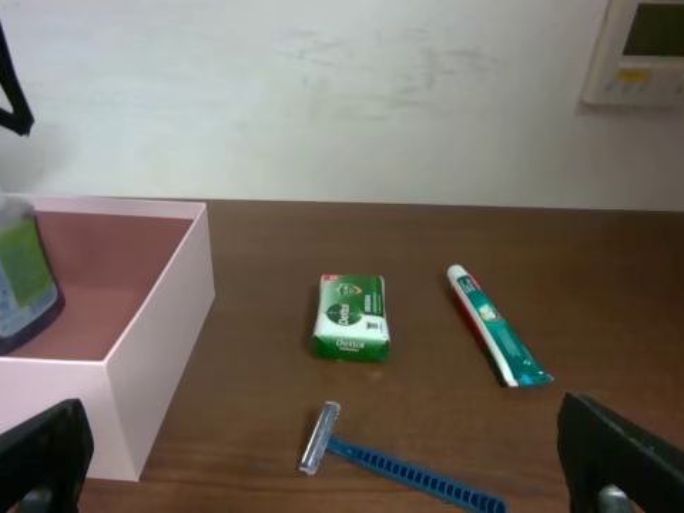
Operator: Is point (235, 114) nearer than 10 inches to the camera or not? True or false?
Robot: False
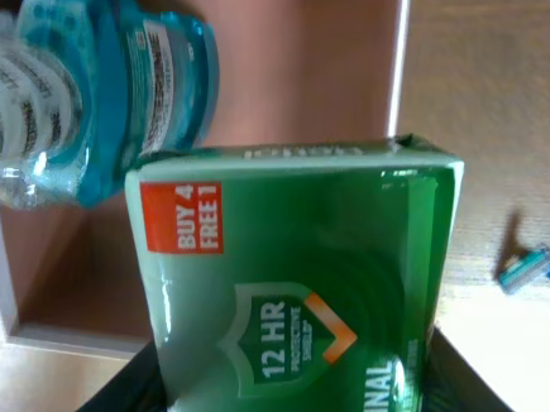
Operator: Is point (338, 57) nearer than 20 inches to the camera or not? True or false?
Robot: True
